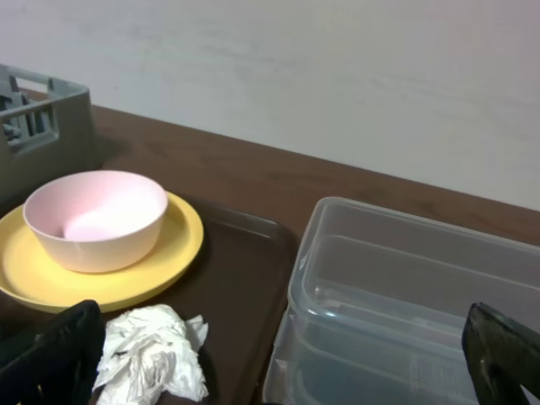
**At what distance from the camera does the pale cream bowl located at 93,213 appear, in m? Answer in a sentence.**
The pale cream bowl located at 93,213 lies at roughly 0.36 metres from the camera.

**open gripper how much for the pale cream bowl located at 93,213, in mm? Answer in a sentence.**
The breadth of the pale cream bowl located at 93,213 is about 107 millimetres.

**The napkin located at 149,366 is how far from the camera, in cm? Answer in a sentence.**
From the lens, the napkin located at 149,366 is about 23 centimetres away.

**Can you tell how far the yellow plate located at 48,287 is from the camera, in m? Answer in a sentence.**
The range from the camera to the yellow plate located at 48,287 is 0.29 metres.

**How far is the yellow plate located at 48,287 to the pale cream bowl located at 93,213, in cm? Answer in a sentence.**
The segment joining the yellow plate located at 48,287 and the pale cream bowl located at 93,213 has a length of 9 centimetres.

